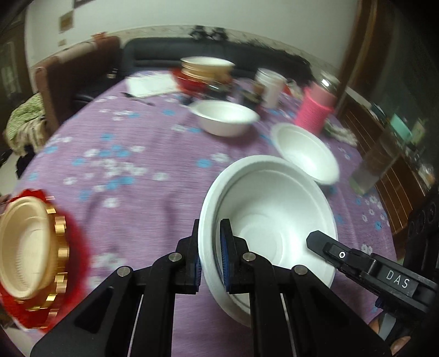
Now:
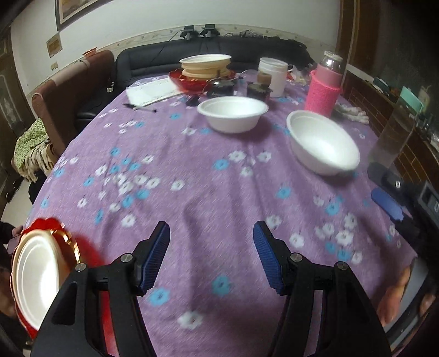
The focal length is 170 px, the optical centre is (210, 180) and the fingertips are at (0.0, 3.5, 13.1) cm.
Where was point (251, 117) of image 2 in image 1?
[240, 124]
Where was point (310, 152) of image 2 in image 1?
[291, 164]
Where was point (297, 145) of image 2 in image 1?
[279, 156]
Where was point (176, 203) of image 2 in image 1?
[157, 193]
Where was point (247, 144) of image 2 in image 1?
[232, 148]
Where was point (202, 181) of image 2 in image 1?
[184, 176]
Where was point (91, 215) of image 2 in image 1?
[76, 194]
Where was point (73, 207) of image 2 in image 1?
[59, 184]
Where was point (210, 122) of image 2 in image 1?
[201, 123]
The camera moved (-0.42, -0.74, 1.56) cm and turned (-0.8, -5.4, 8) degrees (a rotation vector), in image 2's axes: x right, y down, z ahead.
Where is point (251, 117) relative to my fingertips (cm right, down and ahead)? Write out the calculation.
In image 1: (240, 124)
Lens distortion: small
With the camera's turn undone = (240, 124) rotated by (0.8, 5.4, -8) degrees = (248, 115)
Parallax in x = 248 - 251 = -3 px, too small to triangulate
Depth by eye: about 25.1 cm
Right of the camera: about 6.4 cm
Down from the camera: about -9.9 cm
From the fingertips = (right, down, depth) - fingertips = (6.4, -9.9, 25.1) - (0.0, 3.5, 13.1) = (6.4, -13.4, 12.0) cm
Between the fingers? no
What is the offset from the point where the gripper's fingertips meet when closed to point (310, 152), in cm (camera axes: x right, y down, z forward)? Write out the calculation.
In image 1: (291, 164)
Lens distortion: too large to triangulate
Depth by eye: about 20.7 cm
Right of the camera: about 14.1 cm
Down from the camera: about -3.9 cm
From the fingertips = (right, down, depth) - fingertips = (14.1, -3.9, 20.7) - (0.0, 3.5, 13.1) = (14.1, -7.4, 7.6) cm
Between the fingers? no
